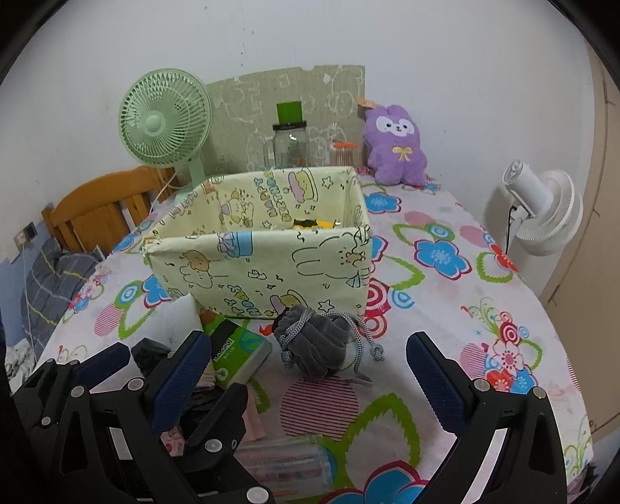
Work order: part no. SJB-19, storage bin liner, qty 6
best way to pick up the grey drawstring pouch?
Gently, by the gathered fabric
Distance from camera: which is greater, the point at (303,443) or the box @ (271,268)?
It's the box @ (271,268).
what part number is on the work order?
SJB-19
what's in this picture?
A gripper's dark fingers reach over a floral-covered table with a cartoon-print box, a grey drawstring pouch, a green fan and a purple plush toy.
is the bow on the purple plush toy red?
No, the bow on the purple plush is yellow.
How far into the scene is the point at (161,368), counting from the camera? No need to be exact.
Roughly 75 millimetres from the viewpoint.
